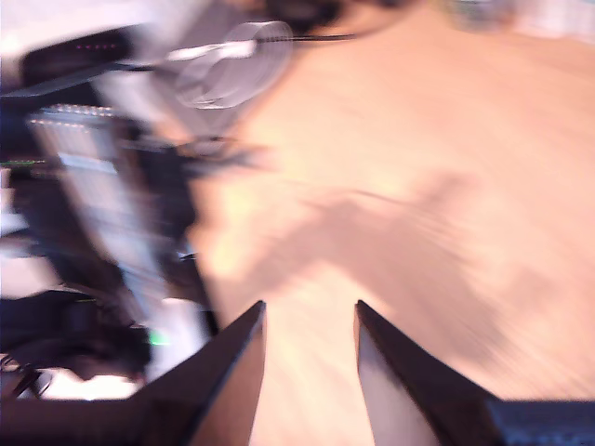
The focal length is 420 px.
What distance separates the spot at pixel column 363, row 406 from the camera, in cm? approx. 38.6 cm
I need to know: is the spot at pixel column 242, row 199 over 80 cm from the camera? no
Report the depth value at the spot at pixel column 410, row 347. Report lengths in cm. approx. 9.8 cm
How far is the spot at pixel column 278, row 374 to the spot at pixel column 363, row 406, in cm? approx. 10.0 cm
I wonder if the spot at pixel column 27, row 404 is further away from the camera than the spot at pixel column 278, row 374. no
